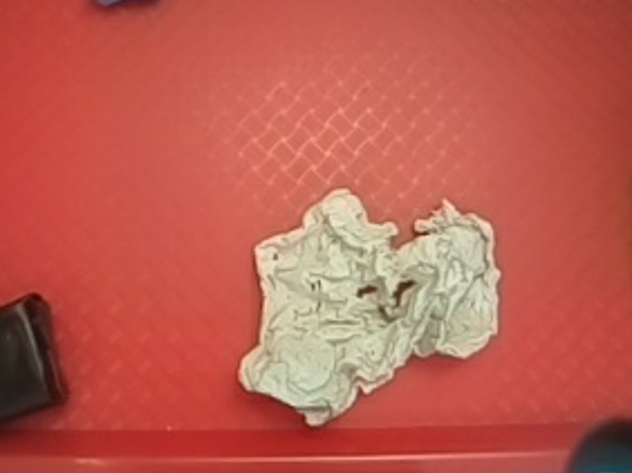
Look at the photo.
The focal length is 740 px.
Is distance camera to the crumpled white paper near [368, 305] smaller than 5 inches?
No
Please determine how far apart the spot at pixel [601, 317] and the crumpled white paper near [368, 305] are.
3.6 inches
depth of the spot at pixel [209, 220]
10.9 inches
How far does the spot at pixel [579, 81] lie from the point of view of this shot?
11.5 inches
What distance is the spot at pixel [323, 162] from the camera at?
11.1 inches
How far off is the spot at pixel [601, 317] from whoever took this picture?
11.0 inches
